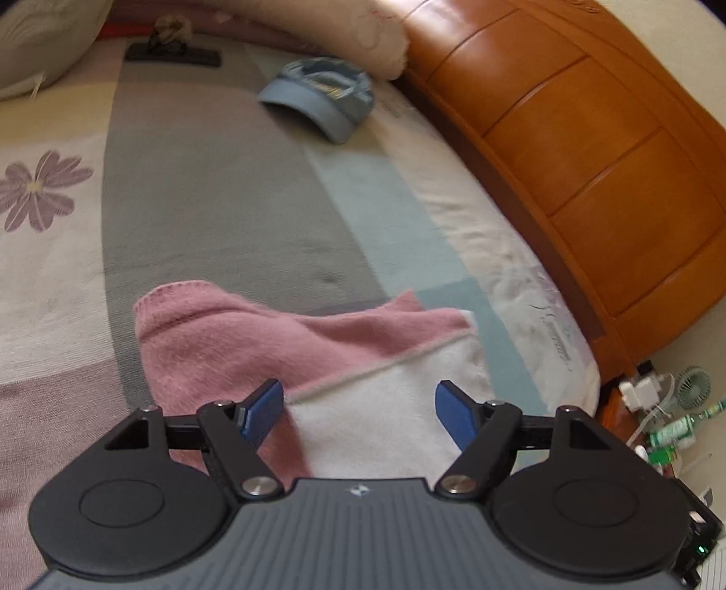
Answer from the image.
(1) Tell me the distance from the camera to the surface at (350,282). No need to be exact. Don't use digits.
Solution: Twelve inches.
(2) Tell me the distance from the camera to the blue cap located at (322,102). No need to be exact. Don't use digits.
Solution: Seventeen inches.
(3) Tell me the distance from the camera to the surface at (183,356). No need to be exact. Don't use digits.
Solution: Six inches.
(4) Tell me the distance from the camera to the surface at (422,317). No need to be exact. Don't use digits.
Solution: Ten inches.
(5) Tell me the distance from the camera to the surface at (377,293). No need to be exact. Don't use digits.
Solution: Thirteen inches.
